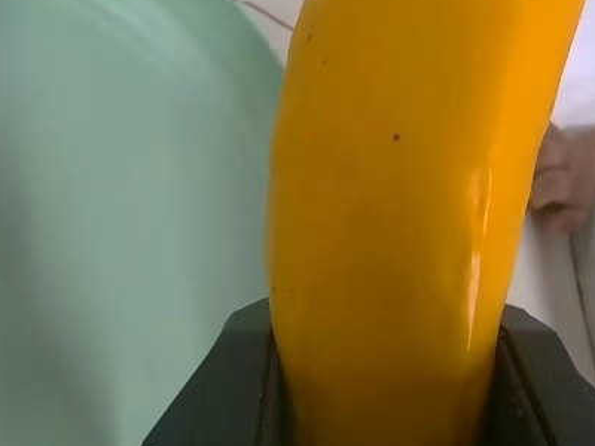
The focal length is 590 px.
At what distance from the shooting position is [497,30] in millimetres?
67

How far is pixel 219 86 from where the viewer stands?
0.621 ft

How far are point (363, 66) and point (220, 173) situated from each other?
0.397ft

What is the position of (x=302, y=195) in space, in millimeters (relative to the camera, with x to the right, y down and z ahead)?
(1, -3, 68)

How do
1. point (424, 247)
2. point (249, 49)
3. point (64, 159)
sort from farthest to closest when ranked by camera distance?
point (249, 49) → point (64, 159) → point (424, 247)

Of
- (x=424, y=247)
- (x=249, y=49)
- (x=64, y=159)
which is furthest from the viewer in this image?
(x=249, y=49)

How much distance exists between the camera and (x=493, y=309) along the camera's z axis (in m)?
0.07

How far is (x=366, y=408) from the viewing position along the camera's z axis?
6.8 cm

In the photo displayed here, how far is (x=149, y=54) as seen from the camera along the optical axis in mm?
171

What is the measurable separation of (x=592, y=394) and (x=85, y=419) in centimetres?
10.3

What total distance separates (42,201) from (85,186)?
13mm

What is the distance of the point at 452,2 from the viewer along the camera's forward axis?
6.7 cm

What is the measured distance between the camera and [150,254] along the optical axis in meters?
0.15

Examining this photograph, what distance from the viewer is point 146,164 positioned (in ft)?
0.53

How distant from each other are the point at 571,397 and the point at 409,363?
0.02 m

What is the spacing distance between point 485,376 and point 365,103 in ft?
0.12

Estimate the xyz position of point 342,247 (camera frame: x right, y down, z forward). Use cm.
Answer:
(0.5, 0.3, 6.6)

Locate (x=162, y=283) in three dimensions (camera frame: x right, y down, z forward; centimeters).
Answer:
(-3.5, 1.6, 15.5)

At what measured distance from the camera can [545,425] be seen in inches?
2.36

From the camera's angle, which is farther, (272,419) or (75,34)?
(75,34)

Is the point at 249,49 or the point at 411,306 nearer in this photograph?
the point at 411,306

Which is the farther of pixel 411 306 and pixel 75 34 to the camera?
pixel 75 34

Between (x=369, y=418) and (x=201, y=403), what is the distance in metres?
0.02
